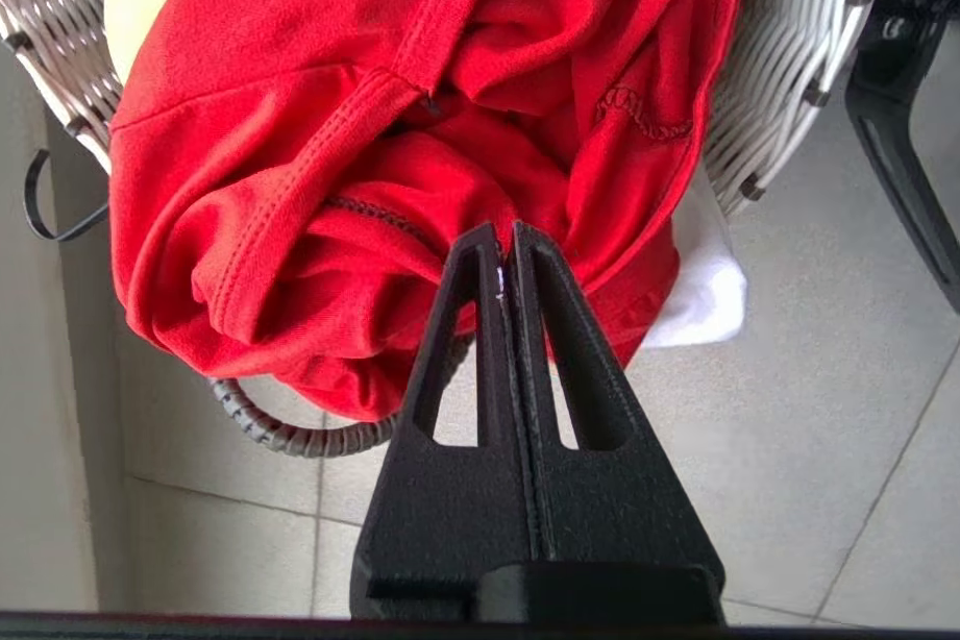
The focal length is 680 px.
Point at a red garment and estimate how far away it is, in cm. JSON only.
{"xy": [317, 160], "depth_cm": 19.4}
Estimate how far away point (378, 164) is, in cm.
20.4
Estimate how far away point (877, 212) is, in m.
0.604
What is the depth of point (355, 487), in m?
0.803
